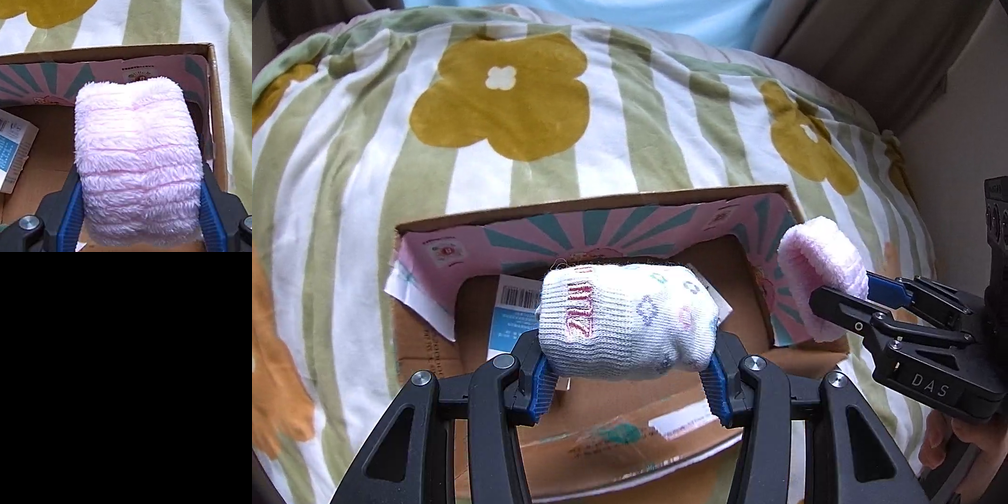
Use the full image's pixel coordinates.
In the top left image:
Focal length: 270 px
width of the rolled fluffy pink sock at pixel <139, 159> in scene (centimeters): 5.0
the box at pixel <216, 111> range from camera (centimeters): 17.7
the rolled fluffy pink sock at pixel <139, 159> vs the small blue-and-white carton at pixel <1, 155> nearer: rolled fluffy pink sock
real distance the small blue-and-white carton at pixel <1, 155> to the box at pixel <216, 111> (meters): 0.230
